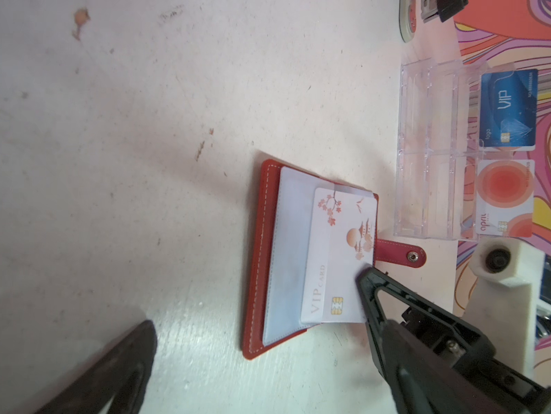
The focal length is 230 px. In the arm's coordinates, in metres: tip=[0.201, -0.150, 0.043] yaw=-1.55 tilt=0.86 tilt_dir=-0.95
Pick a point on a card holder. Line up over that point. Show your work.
Card holder: pixel (256, 258)
Spot straight below the gripper: (220, 308)
Gap right in the image ≈ 0.019 m
Gap up in the image ≈ 0.022 m
Image right, in the arm's axes = (cos(yaw), sin(yaw)) = (cos(-1.55), sin(-1.55)) = (0.021, -1.000)
Image up, in the arm's axes = (-sin(yaw), cos(yaw)) = (1.000, 0.021)
Move = gap right * image right + gap up * image up = 0.019 * (0.021, -1.000) + 0.022 * (1.000, 0.021) = (0.022, -0.019) m
Goal = tip + move = (0.201, -0.150) + (0.022, -0.019) = (0.223, -0.169) m
Length of the move = sqrt(0.022^2 + (-0.019)^2) = 0.029 m
Lined up before moving (within 0.02 m)? 0.029 >= 0.02, so no
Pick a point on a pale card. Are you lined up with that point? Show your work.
Pale card: pixel (340, 251)
Spot straight below the gripper: (220, 308)
Gap right in the image ≈ 0.083 m
Gap up in the image ≈ 0.018 m
Image right, in the arm's axes = (cos(yaw), sin(yaw)) = (cos(-1.55), sin(-1.55)) = (0.021, -1.000)
Image up, in the arm's axes = (-sin(yaw), cos(yaw)) = (1.000, 0.021)
Move = gap right * image right + gap up * image up = 0.083 * (0.021, -1.000) + 0.018 * (1.000, 0.021) = (0.020, -0.083) m
Goal = tip + move = (0.201, -0.150) + (0.020, -0.083) = (0.221, -0.233) m
Length of the move = sqrt(0.020^2 + (-0.083)^2) = 0.085 m
Lined up (within 0.02 m)? 0.085 >= 0.02, so no
